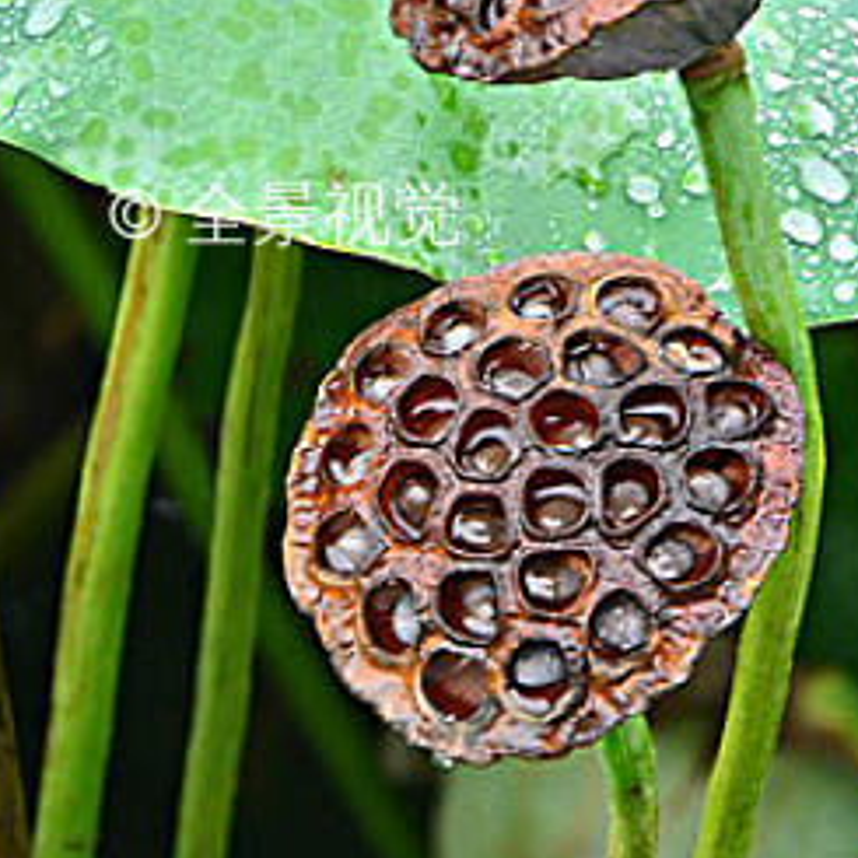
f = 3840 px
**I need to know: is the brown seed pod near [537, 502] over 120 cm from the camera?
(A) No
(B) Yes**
(A)

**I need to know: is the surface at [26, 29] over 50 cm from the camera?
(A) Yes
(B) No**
(A)

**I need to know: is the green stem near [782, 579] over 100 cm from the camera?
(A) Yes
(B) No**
(B)

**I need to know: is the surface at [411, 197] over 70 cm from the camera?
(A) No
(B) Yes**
(B)

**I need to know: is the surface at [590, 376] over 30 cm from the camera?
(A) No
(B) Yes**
(B)

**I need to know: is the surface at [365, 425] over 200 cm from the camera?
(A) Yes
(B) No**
(B)

